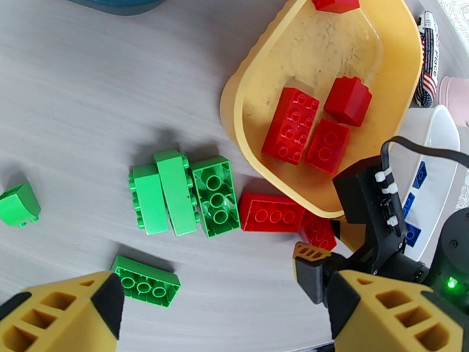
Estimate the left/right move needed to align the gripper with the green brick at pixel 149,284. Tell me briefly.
From here, 6.3 cm to the left.

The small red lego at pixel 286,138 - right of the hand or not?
yes

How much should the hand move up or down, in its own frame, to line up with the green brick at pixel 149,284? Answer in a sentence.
For the arm to point straight at the green brick at pixel 149,284, its up/down shift in the end effector's frame is 11.9 cm down.

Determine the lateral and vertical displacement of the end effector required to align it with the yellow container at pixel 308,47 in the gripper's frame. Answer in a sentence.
It's 9.1 cm to the right and 7.0 cm up in the gripper's frame.

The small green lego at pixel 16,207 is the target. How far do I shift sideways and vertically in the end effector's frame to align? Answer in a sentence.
Aligning the claw with the small green lego at pixel 16,207 in the tool frame takes 15.9 cm to the left and 2.6 cm down.

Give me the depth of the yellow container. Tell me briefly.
About 24.7 cm from the camera.

